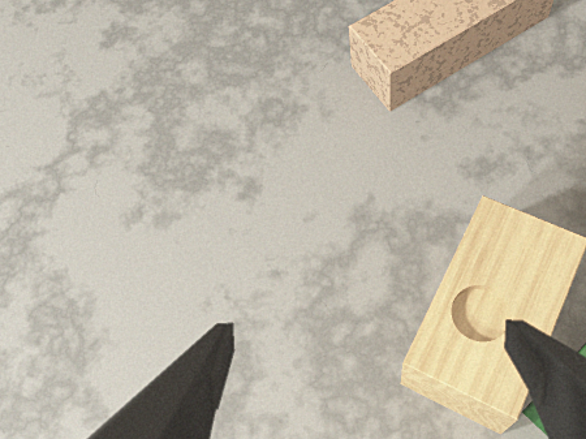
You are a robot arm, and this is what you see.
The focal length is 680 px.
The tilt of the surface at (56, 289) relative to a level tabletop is 0°.
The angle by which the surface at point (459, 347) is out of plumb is 90°.
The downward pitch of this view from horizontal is 64°.
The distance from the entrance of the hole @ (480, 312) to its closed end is 6 mm.
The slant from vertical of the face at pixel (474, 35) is 0°.
